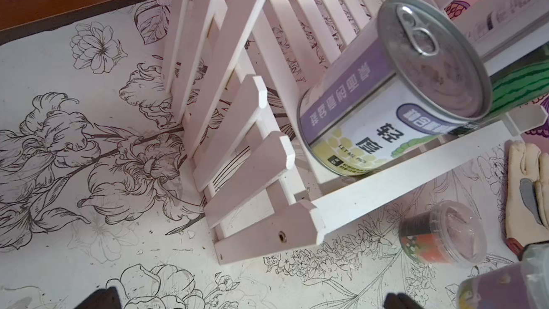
Q: How far is the red-orange cup at [441, 232] from the end effector fingertips? Report lengths in cm.
A: It measures 30.2cm.
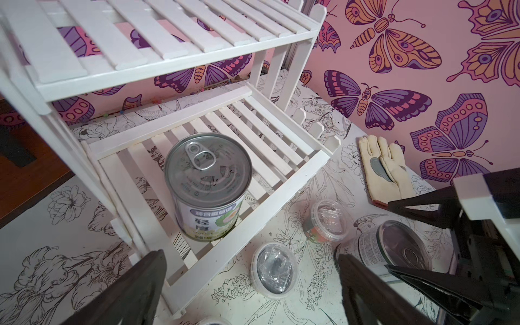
Q: How far is the white-labelled can at [208, 182] from the end effector fingertips? Report lengths in cm.
A: It measures 7.4cm.
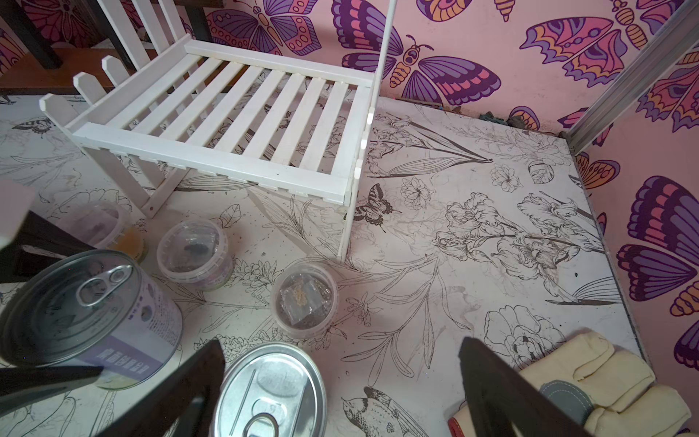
Q: How far is the white-labelled can at [91, 306] from the end effector fingertips? Report lengths in cm.
A: It measures 18.2cm.
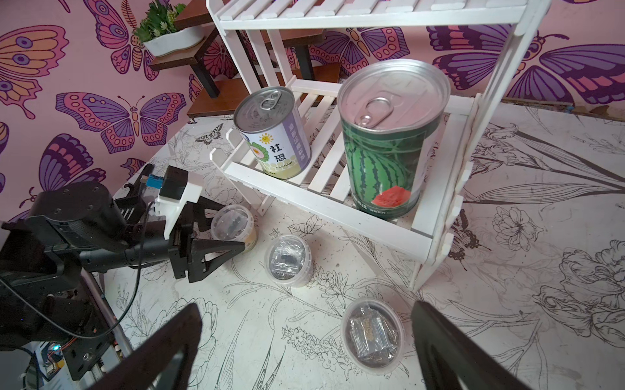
Q: How far is the yellow-orange cup at [233, 224] from the end effector fingertips? Report lengths in cm.
A: It measures 31.2cm.
